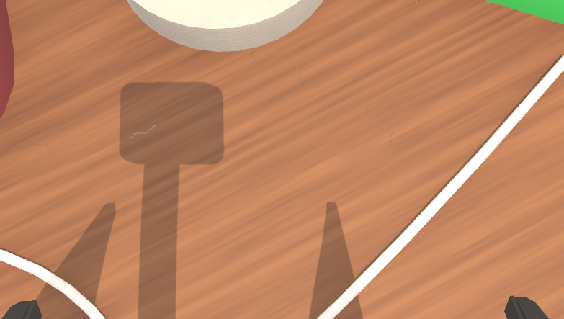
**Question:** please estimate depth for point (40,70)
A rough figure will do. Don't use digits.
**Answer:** twenty-seven centimetres

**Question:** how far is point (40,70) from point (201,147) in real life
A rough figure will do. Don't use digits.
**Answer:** nine centimetres

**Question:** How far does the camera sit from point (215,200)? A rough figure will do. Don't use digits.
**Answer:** twenty-five centimetres

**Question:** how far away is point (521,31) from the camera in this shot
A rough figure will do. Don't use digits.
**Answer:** twenty-seven centimetres

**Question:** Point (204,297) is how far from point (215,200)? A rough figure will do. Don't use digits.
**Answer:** four centimetres

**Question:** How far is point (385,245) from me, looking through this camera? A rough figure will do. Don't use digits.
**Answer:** twenty-five centimetres

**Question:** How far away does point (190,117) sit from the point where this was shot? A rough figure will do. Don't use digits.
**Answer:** twenty-six centimetres

